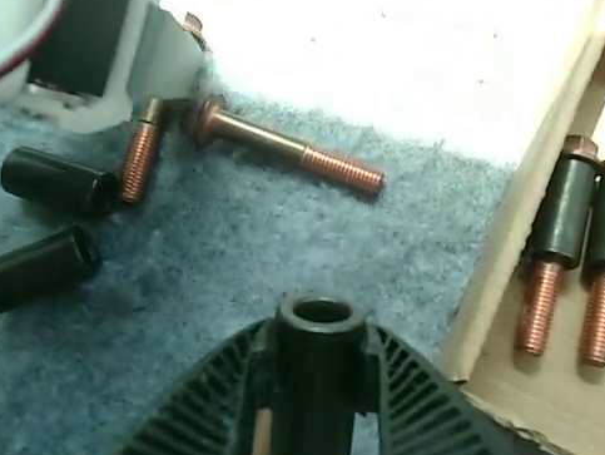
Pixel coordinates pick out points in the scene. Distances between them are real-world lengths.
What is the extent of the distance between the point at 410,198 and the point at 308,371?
0.10 metres

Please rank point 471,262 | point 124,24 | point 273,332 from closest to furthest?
1. point 273,332
2. point 124,24
3. point 471,262

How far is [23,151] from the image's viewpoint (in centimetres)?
20.3

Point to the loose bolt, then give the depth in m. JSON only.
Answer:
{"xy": [284, 148], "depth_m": 0.202}

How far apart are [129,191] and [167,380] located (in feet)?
0.22

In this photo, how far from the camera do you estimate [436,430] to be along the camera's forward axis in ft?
0.29

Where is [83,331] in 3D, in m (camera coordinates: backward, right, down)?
(-0.196, -0.073, 0.035)

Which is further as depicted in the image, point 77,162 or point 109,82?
point 77,162

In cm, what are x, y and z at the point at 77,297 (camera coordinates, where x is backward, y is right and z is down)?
(-20.0, -7.7, 2.4)

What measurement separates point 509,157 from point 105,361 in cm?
15.7

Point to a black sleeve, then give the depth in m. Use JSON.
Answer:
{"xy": [315, 389], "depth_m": 0.112}

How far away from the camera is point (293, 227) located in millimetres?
202

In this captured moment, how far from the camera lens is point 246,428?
0.317 ft

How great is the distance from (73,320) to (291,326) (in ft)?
0.38

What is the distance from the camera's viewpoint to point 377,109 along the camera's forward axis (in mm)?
213

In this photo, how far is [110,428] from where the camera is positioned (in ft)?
0.61

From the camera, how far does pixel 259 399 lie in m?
0.11

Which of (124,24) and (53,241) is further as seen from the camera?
(53,241)

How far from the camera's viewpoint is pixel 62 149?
21.8 cm
